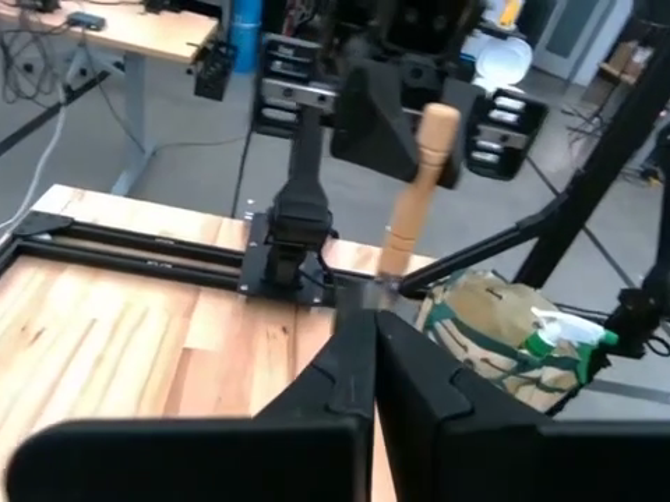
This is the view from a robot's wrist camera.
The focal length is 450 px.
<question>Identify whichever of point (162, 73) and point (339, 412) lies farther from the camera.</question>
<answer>point (162, 73)</answer>
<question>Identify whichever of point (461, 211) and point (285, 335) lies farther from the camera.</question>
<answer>point (461, 211)</answer>
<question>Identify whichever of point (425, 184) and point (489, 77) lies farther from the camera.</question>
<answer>point (489, 77)</answer>
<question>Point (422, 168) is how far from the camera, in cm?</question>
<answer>22.6</answer>
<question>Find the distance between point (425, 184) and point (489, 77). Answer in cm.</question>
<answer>413.7</answer>
